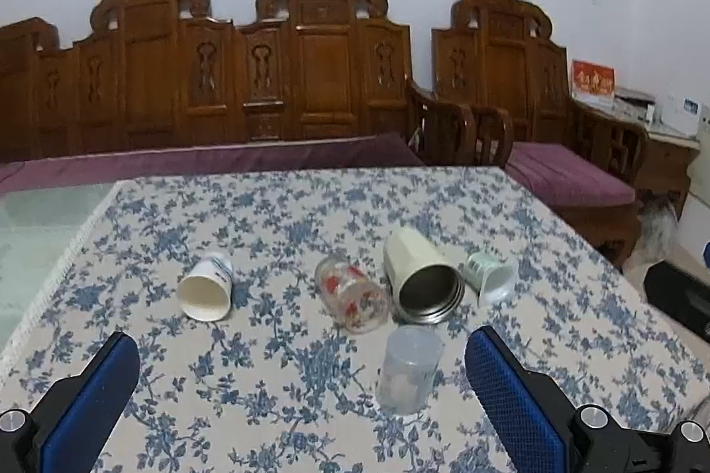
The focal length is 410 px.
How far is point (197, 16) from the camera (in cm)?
145.1
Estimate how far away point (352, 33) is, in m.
1.496
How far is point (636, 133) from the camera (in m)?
1.138
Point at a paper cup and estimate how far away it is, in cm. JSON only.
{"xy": [206, 287], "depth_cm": 49.8}
